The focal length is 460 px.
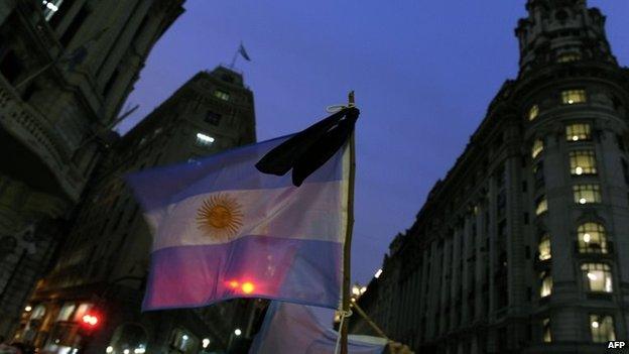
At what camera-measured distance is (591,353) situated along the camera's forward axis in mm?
30484

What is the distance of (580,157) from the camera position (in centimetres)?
3938

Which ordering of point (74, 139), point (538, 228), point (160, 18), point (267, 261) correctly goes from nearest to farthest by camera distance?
point (267, 261), point (74, 139), point (160, 18), point (538, 228)

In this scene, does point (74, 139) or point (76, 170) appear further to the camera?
point (74, 139)

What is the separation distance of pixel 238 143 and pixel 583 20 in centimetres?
4430

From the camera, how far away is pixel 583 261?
34.3m

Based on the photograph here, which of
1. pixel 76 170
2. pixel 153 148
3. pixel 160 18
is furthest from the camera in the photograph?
pixel 153 148

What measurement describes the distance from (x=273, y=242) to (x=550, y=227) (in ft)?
120

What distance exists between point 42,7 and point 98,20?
3.24 metres

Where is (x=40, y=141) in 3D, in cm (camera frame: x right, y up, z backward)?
(-1049, 135, -1756)

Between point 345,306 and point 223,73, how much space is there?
55.5m

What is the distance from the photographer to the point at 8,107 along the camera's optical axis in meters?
15.6

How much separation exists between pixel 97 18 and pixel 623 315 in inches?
1520

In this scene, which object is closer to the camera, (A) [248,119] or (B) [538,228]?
(B) [538,228]

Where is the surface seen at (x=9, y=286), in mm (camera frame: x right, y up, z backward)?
(-17305, -6236, -26016)

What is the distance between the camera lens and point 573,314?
106 feet

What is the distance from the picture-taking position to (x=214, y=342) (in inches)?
2068

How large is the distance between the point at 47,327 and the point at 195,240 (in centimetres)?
4601

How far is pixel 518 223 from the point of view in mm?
41125

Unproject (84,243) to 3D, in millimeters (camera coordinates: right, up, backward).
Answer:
(-26003, -7511, -51750)

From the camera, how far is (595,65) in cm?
4356

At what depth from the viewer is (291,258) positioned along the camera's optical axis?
5863 millimetres

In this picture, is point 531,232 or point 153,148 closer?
point 531,232
